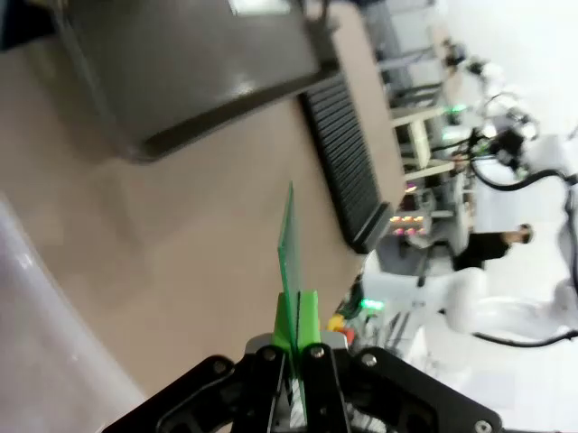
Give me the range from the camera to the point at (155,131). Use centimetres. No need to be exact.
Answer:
Its depth is about 32 centimetres.
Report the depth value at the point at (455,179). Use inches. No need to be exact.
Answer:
Its depth is about 93 inches.
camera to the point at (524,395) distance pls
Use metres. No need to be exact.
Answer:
Looks like 2.09 metres.
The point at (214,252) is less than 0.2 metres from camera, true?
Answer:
No.
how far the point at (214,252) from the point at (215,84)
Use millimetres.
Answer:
Best guess: 213 millimetres.
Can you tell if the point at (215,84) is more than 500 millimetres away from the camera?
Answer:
No.
